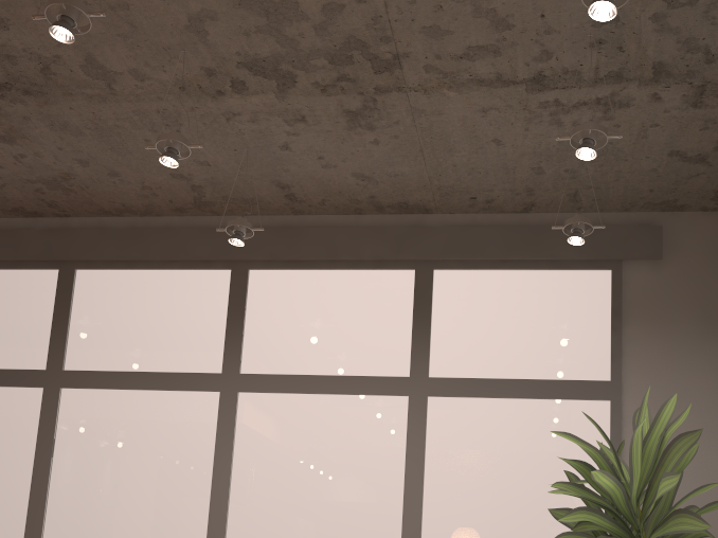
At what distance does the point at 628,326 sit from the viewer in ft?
15.5

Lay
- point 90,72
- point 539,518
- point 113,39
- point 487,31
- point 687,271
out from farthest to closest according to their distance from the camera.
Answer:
1. point 687,271
2. point 539,518
3. point 90,72
4. point 113,39
5. point 487,31

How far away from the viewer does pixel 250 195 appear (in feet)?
16.6

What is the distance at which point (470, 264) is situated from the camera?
4.97 metres

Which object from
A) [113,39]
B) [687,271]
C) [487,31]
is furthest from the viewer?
[687,271]

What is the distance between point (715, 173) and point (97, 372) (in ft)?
11.0

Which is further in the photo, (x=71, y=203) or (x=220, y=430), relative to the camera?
(x=71, y=203)

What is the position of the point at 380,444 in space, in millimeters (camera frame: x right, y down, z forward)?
(110, 896, 4735)

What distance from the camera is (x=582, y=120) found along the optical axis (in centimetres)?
407

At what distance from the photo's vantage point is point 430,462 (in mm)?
4658

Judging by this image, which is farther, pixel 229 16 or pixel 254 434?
pixel 254 434

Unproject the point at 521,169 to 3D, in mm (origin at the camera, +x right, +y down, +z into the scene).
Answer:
(777, -466, 4548)

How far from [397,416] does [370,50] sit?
192 cm

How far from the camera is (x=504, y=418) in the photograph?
4667mm

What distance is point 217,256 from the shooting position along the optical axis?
521cm

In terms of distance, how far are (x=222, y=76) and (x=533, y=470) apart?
234cm

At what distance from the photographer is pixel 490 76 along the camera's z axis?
3801mm

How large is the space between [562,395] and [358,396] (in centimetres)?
105

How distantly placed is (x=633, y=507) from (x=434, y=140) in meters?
2.02

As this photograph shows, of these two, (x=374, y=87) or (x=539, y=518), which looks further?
(x=539, y=518)

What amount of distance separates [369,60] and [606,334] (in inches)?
75.3

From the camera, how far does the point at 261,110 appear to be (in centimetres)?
419

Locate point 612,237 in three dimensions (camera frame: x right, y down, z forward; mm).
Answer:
(1305, -159, 4841)
